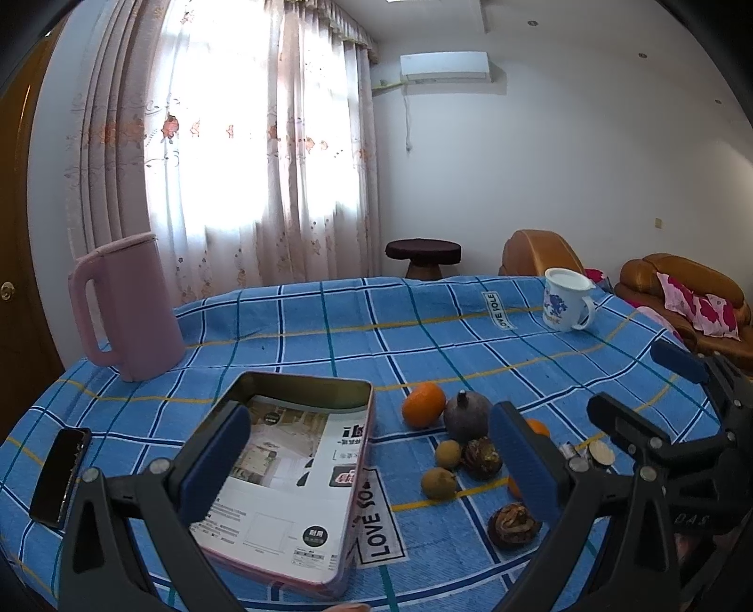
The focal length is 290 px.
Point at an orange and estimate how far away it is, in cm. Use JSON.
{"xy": [422, 408], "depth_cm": 26.1}
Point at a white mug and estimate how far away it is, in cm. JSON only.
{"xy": [565, 292], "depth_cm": 41.1}
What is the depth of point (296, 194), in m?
1.482
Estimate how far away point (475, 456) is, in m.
0.209
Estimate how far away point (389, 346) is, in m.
0.426
